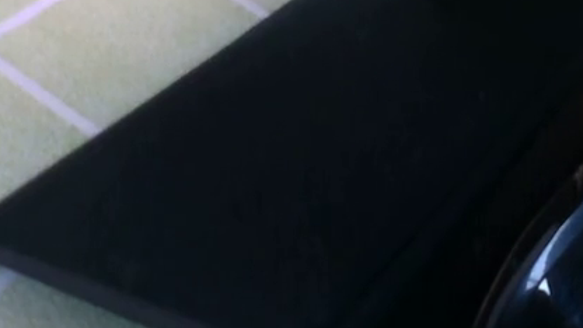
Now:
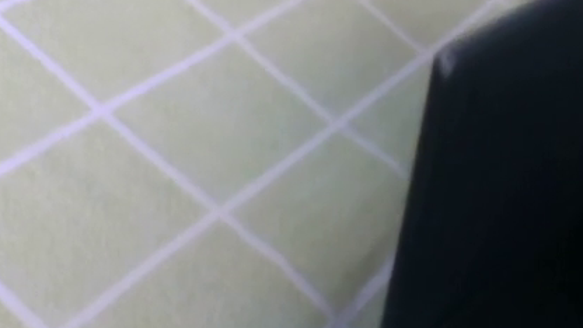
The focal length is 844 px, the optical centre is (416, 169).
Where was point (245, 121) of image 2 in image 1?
[173, 42]
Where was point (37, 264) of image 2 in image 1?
out of view
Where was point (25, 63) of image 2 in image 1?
out of view
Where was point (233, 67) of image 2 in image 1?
out of view
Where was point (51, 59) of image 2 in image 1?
out of view
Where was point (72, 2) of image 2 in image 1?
out of view
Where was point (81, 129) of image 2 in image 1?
out of view
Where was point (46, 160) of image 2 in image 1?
out of view
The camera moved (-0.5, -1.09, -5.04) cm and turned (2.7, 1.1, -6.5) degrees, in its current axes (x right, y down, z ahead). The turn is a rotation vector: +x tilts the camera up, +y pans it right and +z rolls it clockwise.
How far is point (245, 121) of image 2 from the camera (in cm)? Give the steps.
In image 1: (173, 42)
Lens distortion: small
With the camera's turn undone = (173, 42) rotated by (-2.7, -1.1, 6.5) degrees = (171, 54)
Parallax in x = 171 - 245 = -74 px
Pixels from centre = 171 - 416 = -245 px
Depth = (focal length · move right - pixels from centre · move ahead) / parallax = (844 · (-0.5) - (-245) · (-5.04)) / (-74) = (-422 - 1234.8) / (-74) = -1656.8 / (-74) = 22.4 cm
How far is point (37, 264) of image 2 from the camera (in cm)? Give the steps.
In image 1: out of view, so can't triangulate
Depth ≈ 18.2 cm
